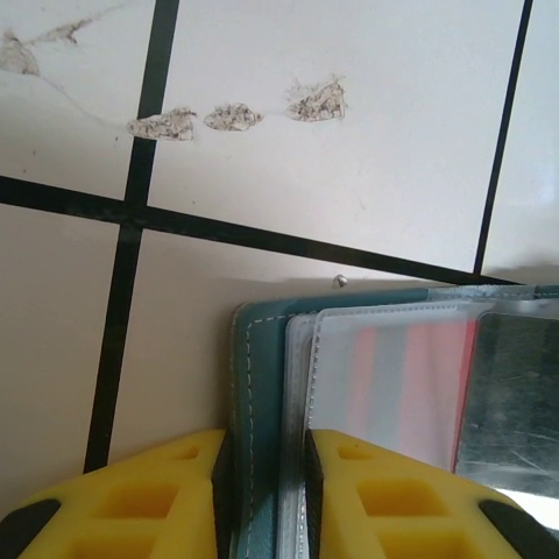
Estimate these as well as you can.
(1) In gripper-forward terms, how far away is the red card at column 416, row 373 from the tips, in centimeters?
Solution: 2.1 cm
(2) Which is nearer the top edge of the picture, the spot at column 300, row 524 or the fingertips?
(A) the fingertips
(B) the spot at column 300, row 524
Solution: (A) the fingertips
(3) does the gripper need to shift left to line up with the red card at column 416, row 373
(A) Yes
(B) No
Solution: (B) No
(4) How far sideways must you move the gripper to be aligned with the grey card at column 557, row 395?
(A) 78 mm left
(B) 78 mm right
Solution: (B) 78 mm right
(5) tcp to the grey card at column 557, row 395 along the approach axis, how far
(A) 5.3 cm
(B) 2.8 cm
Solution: (B) 2.8 cm
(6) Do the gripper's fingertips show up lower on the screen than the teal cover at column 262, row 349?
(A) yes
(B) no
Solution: (A) yes
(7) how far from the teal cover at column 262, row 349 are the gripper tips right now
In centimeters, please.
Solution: 2.3 cm
